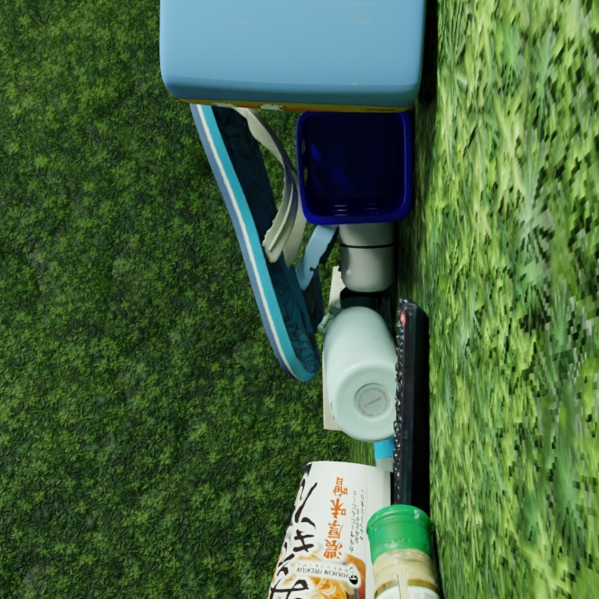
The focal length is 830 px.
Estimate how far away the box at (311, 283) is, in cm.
83.3
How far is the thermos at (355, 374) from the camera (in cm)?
70.6
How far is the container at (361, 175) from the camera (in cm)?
65.5
